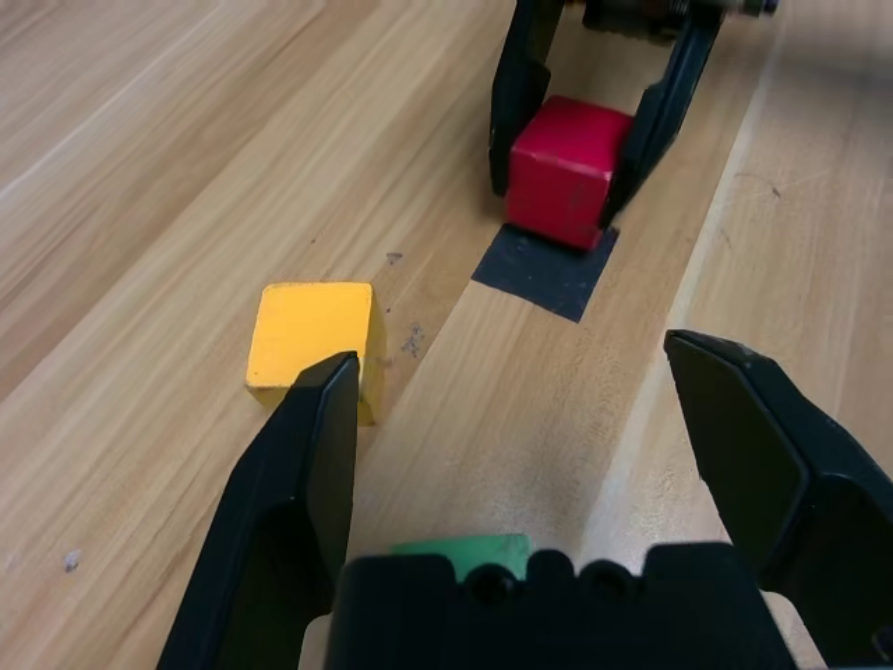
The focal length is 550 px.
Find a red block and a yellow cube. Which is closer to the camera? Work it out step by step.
Red block: pixel (565, 154), depth ≈ 20.9 cm
Yellow cube: pixel (309, 321), depth ≈ 18.3 cm
Depths: 18.3 < 20.9
Answer: yellow cube
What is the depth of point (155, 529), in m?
0.189
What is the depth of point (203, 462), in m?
0.201
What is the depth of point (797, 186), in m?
0.259
